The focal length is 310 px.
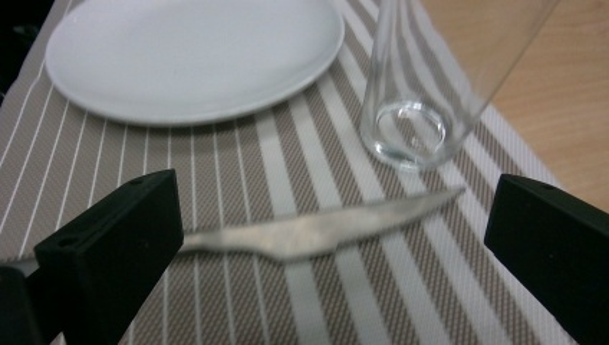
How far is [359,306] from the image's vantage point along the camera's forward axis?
5.03 inches

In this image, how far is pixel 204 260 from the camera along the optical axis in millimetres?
139

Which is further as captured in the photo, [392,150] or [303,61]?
[303,61]

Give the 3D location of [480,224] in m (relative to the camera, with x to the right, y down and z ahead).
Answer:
(0.085, 0.025, 0.150)

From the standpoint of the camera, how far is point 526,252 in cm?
7.8

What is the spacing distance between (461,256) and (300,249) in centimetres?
7.3

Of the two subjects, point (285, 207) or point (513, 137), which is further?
point (513, 137)

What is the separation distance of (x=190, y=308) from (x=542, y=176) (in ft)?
0.614

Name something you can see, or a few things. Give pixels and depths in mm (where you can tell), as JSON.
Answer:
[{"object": "knife", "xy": [316, 229], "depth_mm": 144}, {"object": "glass", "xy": [422, 94]}]

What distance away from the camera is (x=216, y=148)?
6.96 inches

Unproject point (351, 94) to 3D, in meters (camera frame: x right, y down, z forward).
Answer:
(0.030, -0.052, 0.204)

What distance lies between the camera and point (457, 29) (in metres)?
0.106

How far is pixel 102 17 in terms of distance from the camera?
24.3 centimetres

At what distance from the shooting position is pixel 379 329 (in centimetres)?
12.3

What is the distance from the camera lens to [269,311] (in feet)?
0.416

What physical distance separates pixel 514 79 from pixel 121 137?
25.9 cm

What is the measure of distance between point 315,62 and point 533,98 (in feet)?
0.478

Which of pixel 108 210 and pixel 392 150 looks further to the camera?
pixel 392 150
